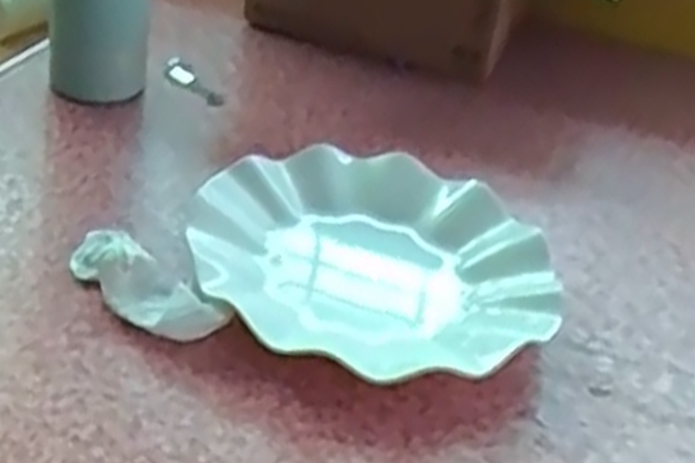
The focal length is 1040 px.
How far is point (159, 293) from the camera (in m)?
0.502
